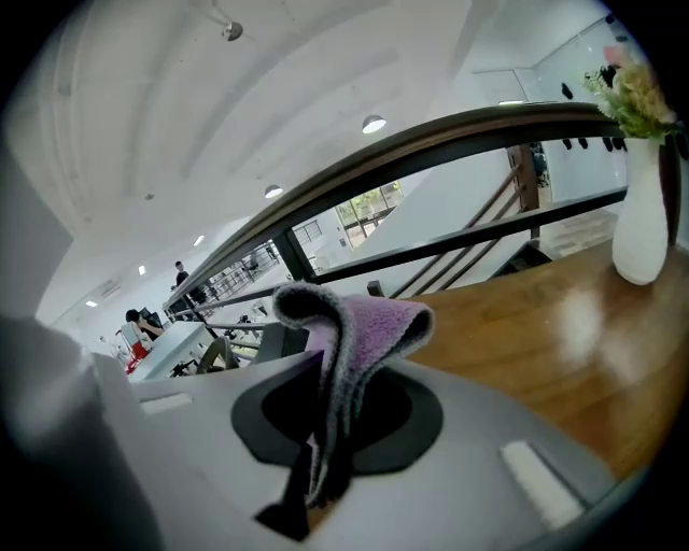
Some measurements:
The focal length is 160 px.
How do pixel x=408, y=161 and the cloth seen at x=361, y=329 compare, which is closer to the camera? the cloth seen at x=361, y=329
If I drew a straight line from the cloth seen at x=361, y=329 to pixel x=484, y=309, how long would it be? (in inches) 10.8 in
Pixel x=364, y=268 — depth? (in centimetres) 44.0 cm
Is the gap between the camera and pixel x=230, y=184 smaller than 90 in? no
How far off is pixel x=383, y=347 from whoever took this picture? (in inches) 2.9 in
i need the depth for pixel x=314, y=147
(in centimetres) 453.4 cm
